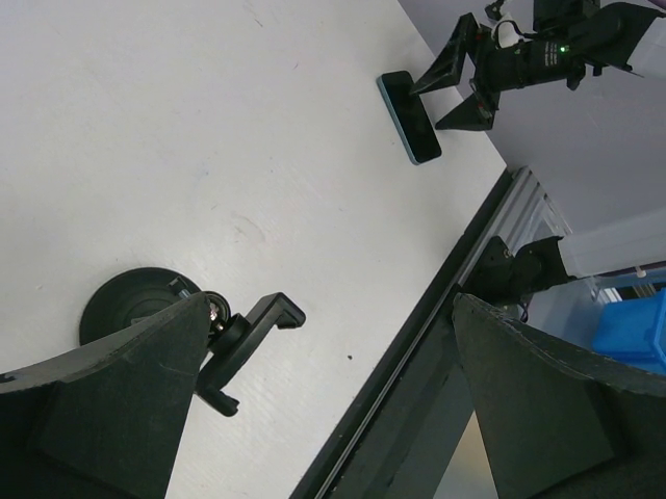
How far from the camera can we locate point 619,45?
441mm

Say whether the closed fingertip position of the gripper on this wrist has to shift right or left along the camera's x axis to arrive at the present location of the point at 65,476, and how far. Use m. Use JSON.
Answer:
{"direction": "left", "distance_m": 0.047}

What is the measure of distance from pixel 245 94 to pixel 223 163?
0.098 meters

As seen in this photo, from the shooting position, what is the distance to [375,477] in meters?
0.467

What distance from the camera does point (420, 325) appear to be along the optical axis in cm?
56.3

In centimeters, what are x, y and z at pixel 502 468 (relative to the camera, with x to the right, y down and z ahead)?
(4.5, 5.7, 10.9)

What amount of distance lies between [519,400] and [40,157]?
0.413 m

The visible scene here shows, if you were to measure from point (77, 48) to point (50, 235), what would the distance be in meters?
0.187

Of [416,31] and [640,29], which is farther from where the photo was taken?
[416,31]

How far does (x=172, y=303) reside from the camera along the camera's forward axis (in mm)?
374

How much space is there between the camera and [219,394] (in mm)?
215

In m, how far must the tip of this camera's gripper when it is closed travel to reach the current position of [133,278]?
0.281

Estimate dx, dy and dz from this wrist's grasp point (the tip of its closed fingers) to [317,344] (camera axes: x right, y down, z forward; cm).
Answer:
(-1.8, 8.4, 31.6)

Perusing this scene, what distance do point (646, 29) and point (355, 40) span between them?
0.358 m

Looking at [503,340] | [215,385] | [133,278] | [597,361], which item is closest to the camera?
[597,361]

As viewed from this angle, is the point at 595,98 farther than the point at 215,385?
Yes

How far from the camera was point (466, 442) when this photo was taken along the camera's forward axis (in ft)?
1.839

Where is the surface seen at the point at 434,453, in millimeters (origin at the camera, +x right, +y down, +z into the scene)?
(127, 254, 522)

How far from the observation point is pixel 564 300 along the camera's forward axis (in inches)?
30.61

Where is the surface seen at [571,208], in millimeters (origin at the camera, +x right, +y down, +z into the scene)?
(480, -97, 822)

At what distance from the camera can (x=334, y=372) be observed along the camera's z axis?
470mm

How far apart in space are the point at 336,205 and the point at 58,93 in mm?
309

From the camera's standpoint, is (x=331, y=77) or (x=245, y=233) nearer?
(x=245, y=233)

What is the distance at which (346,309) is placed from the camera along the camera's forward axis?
497mm

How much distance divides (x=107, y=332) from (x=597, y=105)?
0.772 meters

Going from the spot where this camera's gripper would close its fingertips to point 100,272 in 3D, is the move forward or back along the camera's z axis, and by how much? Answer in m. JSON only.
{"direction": "forward", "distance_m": 0.210}

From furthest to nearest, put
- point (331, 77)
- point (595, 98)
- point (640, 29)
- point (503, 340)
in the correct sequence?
point (595, 98) → point (331, 77) → point (640, 29) → point (503, 340)
